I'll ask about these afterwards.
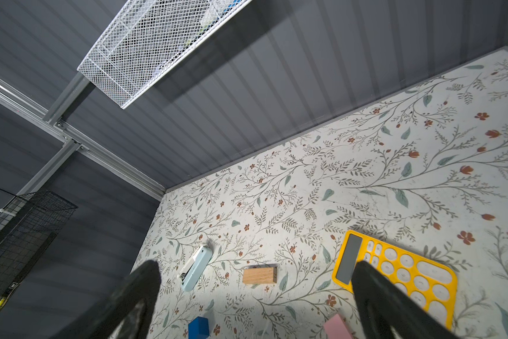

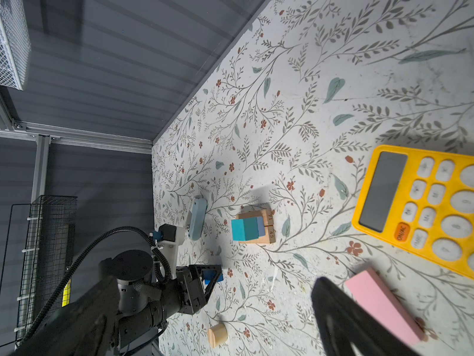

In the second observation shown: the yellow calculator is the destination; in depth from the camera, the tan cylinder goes closer
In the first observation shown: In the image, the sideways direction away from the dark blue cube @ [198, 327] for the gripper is right.
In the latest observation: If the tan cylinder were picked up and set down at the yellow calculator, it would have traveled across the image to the right.
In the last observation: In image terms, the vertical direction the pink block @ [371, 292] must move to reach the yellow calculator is up.
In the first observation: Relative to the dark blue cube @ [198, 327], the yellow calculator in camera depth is closer.
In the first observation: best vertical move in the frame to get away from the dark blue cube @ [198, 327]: up
